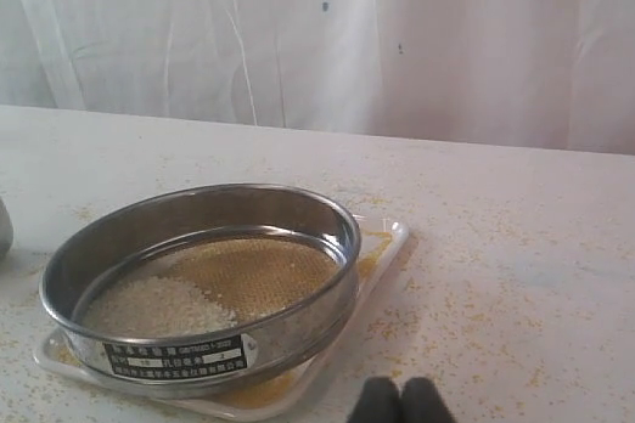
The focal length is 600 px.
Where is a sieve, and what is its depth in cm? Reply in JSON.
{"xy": [263, 254], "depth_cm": 49.3}
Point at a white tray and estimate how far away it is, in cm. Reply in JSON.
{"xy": [265, 400], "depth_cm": 35.8}
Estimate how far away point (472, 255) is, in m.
0.50
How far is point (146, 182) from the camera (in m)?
0.64
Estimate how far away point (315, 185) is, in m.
0.62
